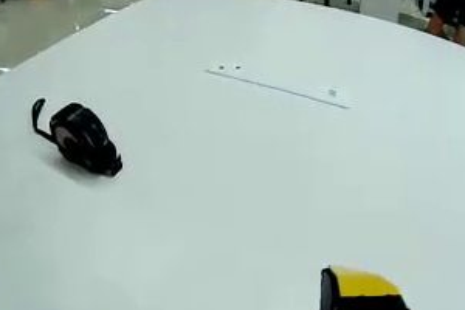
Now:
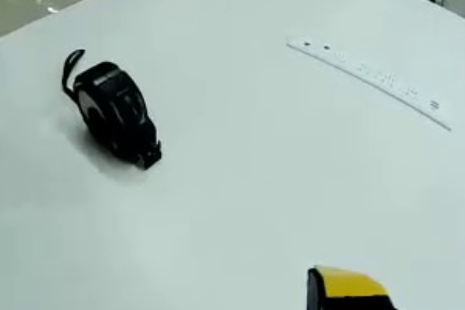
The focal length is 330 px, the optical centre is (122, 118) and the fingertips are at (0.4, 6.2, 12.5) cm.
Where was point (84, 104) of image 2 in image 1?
[60, 136]
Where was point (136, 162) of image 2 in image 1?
[104, 173]
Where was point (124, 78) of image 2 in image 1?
[88, 113]
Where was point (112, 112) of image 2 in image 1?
[84, 138]
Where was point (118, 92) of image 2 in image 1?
[86, 122]
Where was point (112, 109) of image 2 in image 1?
[84, 136]
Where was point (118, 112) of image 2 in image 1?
[89, 137]
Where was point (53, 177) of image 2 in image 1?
[42, 194]
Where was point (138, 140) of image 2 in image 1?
[104, 156]
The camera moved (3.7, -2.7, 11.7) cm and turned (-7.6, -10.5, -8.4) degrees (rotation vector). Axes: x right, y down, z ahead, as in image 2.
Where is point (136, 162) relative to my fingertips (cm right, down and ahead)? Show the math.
In image 1: (104, 173)
Lens distortion: small
With the camera's turn undone = (104, 173) rotated by (7.6, 10.5, 8.4) degrees = (160, 130)
Disparity in y = 130 − 162 = -32 px
Pixels from centre = 130 − 118 = 12 px
Depth = (focal length × move down − pixels from centre × move ahead) ÷ disparity = (330 × (-2.7) − 12 × 11.7) ÷ (-32) = (-891 − 140.4) ÷ (-32) = -1031.4 ÷ (-32) = 32.2 cm
Right of the camera = (x − centre x) × depth ÷ focal length = (136 − 122) × 32.2 ÷ 330 = 1.4 cm
Down from the camera = (y − centre y) × depth ÷ focal length = (162 − 118) × 32.2 ÷ 330 = 4.3 cm
Offset = (right, down, depth) − fingertips = (1.4, 4.3, 32.2) − (0.4, 6.2, 12.5) = (1.0, -1.9, 19.7) cm
Would the fingertips close on that exact spot? no
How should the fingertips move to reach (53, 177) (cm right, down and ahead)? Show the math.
In image 1: (42, 194)
Lens distortion: small
With the camera's turn undone = (42, 194) rotated by (7.6, 10.5, 8.4) degrees = (98, 140)
Disparity in x = 98 − 53 = 45 px
Pixels from centre = 98 − 122 = -24 px
Depth = (focal length × move right − pixels from centre × move ahead) ÷ disparity = (330 × 3.7 − (-24) × 11.7) ÷ 45 = (1221 − (-280.8)) ÷ 45 = 1501.8 ÷ 45 = 33.4 cm
Right of the camera ≈ -7.2 cm
Down from the camera ≈ 6.1 cm
Offset = (right, down, depth) − fingertips = (-7.2, 6.1, 33.4) − (0.4, 6.2, 12.5) = (-7.6, -0.1, 20.9) cm
Would the fingertips close on that exact spot? no
